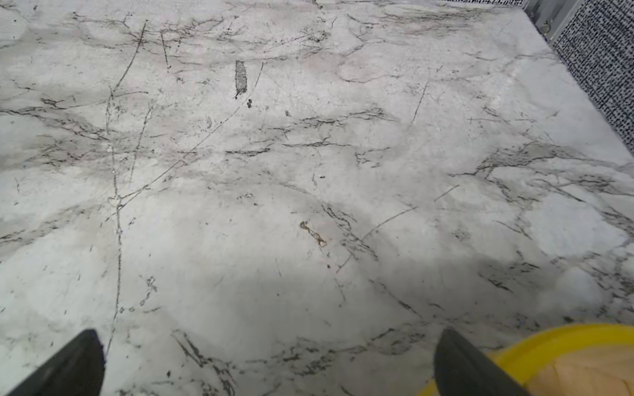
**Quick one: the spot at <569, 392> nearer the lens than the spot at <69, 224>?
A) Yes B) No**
A)

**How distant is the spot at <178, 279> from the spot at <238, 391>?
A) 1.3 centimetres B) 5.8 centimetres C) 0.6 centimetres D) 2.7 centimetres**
B)

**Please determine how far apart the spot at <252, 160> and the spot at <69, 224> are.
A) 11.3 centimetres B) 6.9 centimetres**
A)

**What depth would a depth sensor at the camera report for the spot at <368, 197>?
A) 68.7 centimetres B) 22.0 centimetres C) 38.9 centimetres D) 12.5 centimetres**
B)

